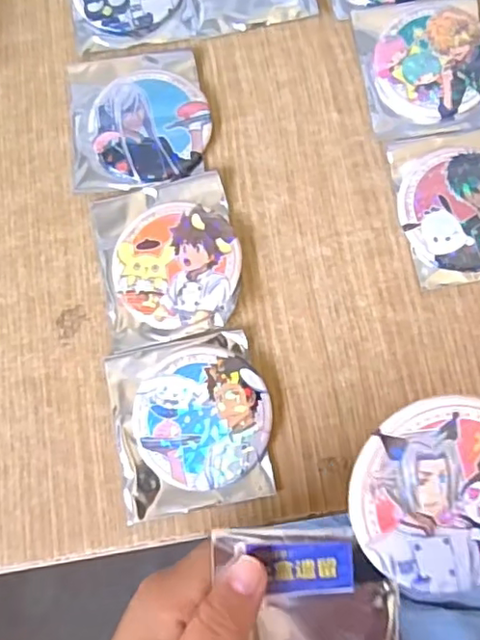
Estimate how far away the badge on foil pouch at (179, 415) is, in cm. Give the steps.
Opposite edges: (174, 341), (209, 507)
Physical size ~ 7.9 cm
Size in the image = sqrt((209 - 174)**2 + (507 - 341)**2) = 170 px
Focal length ~ 590 px
Depth = focal length * physical size / size in the image = 590 * 7.9 / 170 = 27.4 cm
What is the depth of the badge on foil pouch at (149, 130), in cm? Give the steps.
Opposite edges: (70, 121), (212, 121)
Physical size ~ 7.6 cm
Size in the image = 212 - 70 = 142 px
Depth = focal length * physical size / size in the image = 590 * 7.6 / 142 = 31.6 cm
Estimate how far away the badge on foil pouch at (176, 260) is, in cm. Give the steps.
Opposite edges: (152, 186), (185, 338)
Physical size ~ 7.7 cm
Size in the image = sqrt((185 - 152)**2 + (338 - 186)**2) = 156 px
Depth = focal length * physical size / size in the image = 590 * 7.7 / 156 = 29.1 cm
